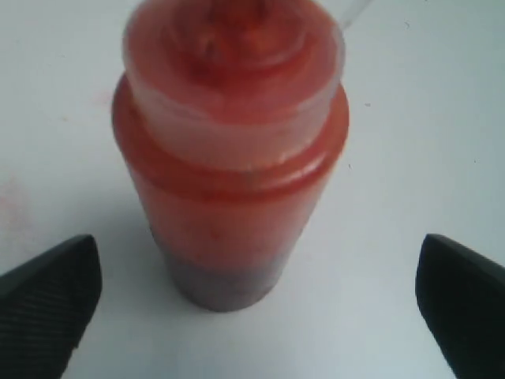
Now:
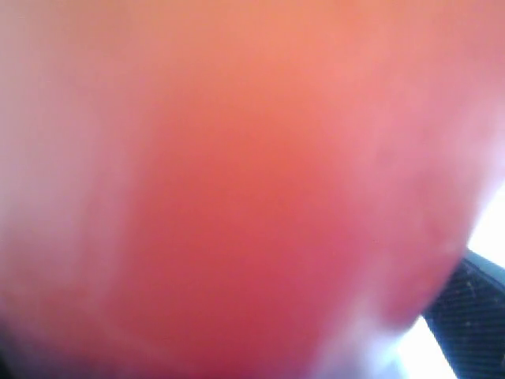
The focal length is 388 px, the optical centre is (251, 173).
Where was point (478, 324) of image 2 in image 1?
on the gripper
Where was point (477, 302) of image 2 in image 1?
on the gripper
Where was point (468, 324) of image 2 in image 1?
on the gripper
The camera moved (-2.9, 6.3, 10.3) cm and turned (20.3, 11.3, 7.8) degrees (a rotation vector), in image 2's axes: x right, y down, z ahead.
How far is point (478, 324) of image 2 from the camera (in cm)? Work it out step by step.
Match in image 1: it moves with the camera, so can't triangulate
Depth by eye: about 7.2 cm
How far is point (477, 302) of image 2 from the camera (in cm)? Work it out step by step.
Match in image 1: it moves with the camera, so can't triangulate
Depth by eye: about 7.6 cm
